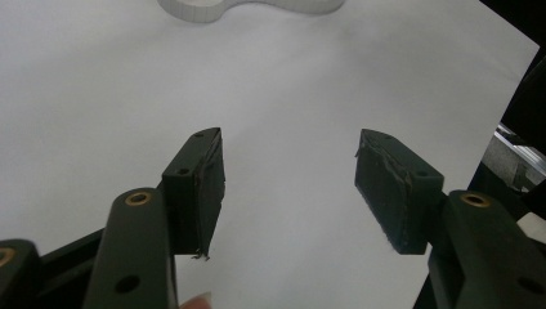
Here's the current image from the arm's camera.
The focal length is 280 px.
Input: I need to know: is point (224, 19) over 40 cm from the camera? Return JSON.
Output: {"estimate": false}
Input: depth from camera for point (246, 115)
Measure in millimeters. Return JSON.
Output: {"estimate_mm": 208}
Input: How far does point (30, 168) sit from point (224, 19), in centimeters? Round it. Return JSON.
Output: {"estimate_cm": 19}
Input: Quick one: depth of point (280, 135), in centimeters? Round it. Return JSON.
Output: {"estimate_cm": 21}
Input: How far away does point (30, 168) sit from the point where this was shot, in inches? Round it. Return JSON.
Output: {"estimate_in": 6}
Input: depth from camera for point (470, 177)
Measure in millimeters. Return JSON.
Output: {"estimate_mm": 256}
